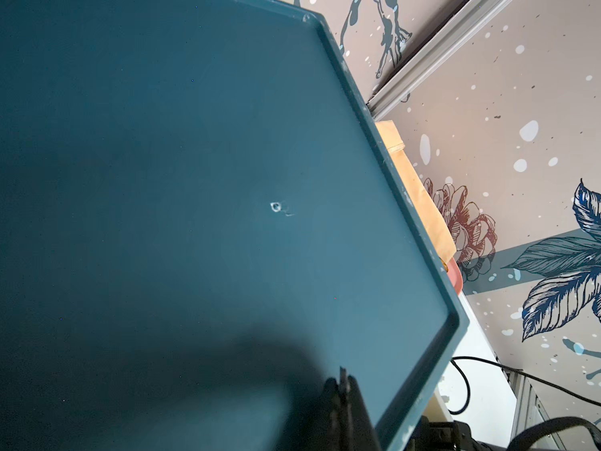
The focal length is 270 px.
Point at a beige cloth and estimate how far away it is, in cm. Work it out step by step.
Position in the image: (437, 229)
Edge pixels: (384, 121), (451, 258)
Size in pixels = sqrt((451 - 384)^2 + (258 - 121)^2) = 153 px
Real size ≈ 31.8 cm
Depth = focal length * real size / size in pixels = 270 * 31.8 / 153 = 56.1 cm
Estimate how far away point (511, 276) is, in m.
0.630
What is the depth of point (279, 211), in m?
0.109
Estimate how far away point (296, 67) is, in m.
0.145
